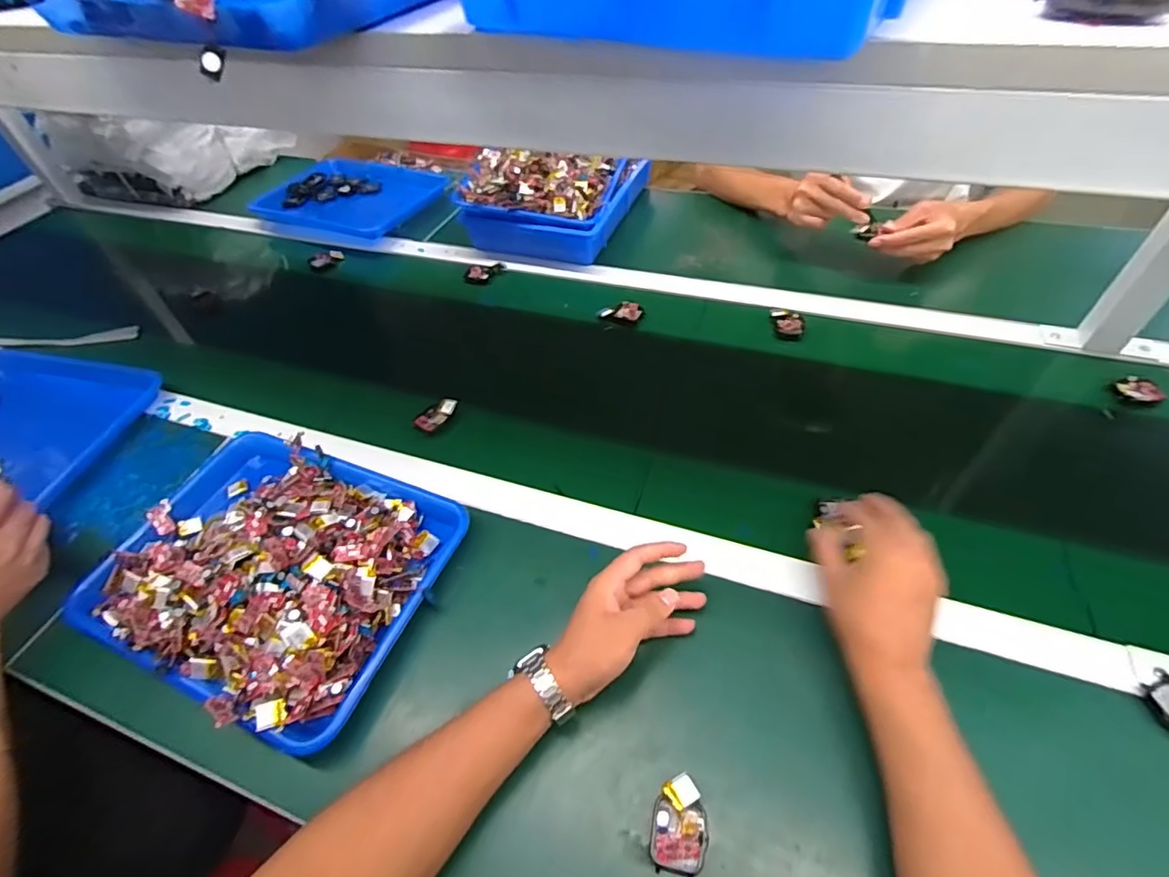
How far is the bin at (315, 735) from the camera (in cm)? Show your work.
Edges: (129, 534), (373, 682)
Physical size ≈ 28.5 cm
Apparent size = √((373 − 129)² + (682 − 534)²) = 285 px
Focal length ≈ 540 px
Distance = focal length × physical size / apparent size = 540 × 28.5 / 285 = 54.0 cm
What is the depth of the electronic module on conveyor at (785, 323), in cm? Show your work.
Edges: (771, 325), (806, 325)
Physical size ≈ 4.8 cm
Apparent size = 806 − 771 = 35 px
Distance = focal length × physical size / apparent size = 540 × 4.8 / 35 = 74.1 cm
